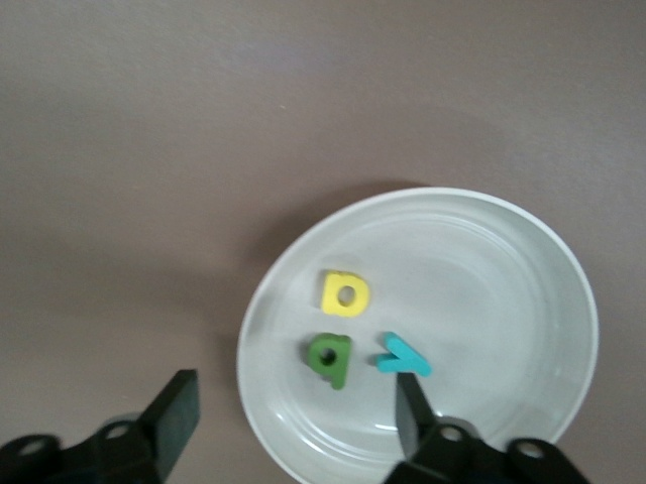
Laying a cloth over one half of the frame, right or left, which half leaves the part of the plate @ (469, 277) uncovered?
left
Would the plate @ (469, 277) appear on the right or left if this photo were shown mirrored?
left
